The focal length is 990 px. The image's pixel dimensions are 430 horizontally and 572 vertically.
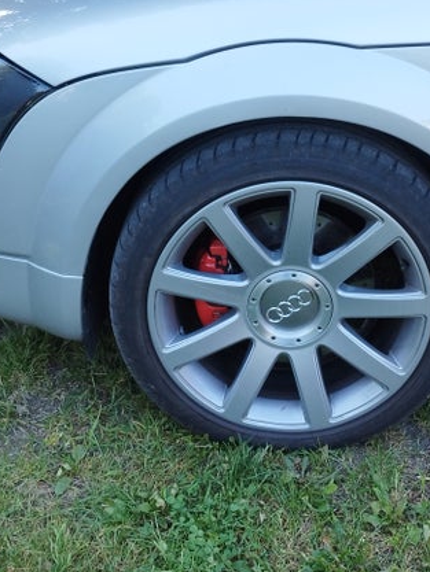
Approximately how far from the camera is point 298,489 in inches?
89.3

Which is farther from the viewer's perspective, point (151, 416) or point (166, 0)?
point (151, 416)

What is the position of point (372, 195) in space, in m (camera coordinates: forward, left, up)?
(2.07, -0.33, 0.19)

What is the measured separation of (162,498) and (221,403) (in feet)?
0.81

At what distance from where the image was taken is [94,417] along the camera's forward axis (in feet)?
8.22

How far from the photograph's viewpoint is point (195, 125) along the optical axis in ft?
6.67

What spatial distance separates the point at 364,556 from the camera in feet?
6.90

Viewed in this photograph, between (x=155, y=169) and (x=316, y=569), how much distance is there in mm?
895

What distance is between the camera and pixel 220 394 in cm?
235

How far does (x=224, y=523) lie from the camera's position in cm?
218

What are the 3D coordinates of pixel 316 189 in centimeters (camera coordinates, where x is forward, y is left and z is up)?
(208, -21, 20)

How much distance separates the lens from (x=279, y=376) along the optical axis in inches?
96.4

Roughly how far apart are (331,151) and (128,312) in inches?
22.6

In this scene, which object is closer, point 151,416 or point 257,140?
point 257,140

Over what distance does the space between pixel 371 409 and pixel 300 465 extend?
0.21 meters

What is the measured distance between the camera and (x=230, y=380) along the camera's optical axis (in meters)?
2.41

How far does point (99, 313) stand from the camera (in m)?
2.40

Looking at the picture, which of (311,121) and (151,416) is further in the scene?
(151,416)

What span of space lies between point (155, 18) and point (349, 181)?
53 centimetres

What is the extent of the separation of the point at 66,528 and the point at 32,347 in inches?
26.1

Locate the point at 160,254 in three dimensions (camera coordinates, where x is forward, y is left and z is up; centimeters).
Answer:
(215, 12, 7)
